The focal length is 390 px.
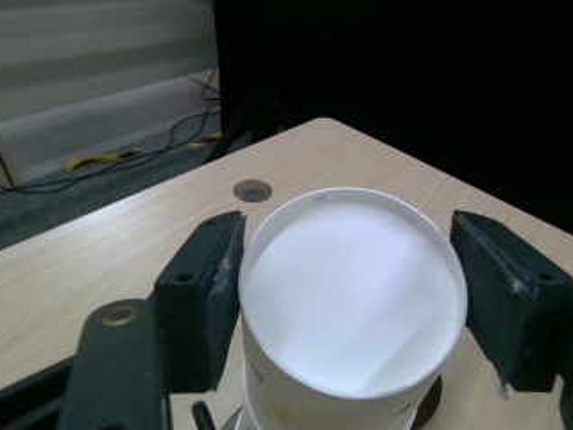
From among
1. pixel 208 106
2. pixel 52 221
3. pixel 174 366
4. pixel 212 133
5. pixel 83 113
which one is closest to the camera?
pixel 174 366

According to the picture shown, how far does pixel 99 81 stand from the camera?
1.596 m

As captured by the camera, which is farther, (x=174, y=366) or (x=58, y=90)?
(x=58, y=90)

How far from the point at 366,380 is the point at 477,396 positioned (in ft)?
0.978

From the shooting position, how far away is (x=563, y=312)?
0.217 ft

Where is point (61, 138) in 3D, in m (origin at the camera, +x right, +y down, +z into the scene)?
(-0.939, -0.320, 1.684)

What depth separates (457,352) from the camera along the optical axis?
0.341 metres

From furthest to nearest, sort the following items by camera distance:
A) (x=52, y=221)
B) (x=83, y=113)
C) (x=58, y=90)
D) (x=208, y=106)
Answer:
(x=208, y=106) > (x=83, y=113) > (x=58, y=90) > (x=52, y=221)

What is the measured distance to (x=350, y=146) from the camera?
613mm

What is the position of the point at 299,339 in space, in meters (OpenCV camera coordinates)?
(0.003, 0.026, 0.080)

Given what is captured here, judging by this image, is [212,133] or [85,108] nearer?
[85,108]

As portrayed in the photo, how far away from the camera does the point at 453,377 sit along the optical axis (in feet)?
1.055

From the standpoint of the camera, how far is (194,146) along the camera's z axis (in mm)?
1861

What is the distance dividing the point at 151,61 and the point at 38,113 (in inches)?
19.37

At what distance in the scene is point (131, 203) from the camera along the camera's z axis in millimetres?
463

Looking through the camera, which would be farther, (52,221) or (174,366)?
(52,221)

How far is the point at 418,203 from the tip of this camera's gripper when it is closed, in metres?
0.428

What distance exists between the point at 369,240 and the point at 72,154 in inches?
74.27

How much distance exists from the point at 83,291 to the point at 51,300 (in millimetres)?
26

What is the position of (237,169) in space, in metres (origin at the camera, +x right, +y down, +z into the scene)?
(-0.066, -0.062, 0.536)

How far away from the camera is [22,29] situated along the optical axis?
1.327 meters

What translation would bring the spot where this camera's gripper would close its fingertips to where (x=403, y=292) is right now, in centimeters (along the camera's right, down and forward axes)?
(0.9, 1.0, -2.9)

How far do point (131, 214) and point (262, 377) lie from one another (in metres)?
0.403

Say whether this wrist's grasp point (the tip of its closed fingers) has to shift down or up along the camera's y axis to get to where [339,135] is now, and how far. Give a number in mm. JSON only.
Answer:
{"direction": "up", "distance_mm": 139}

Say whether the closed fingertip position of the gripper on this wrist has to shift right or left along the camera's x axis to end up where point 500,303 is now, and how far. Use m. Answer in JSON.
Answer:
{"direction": "right", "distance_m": 0.026}

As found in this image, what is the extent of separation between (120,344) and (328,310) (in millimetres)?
41

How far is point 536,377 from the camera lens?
71mm
